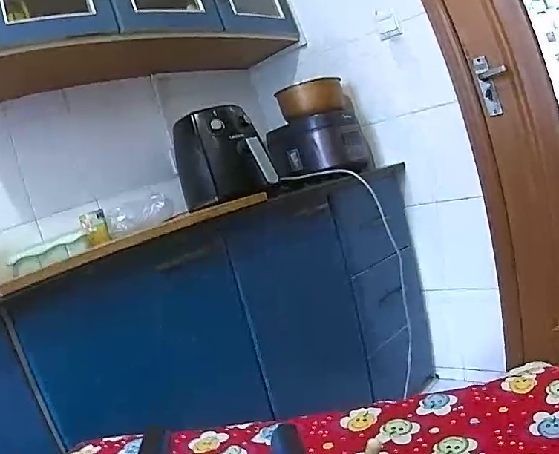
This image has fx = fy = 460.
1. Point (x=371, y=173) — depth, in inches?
It's roughly 53.7 inches from the lens.
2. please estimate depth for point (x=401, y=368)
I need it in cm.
Point (x=401, y=368) sits about 140.9 centimeters away.
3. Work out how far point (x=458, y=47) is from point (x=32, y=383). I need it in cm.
It's about 138.8 centimeters.
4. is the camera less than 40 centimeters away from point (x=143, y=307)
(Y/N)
N
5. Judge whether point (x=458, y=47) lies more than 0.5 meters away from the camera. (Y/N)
Y
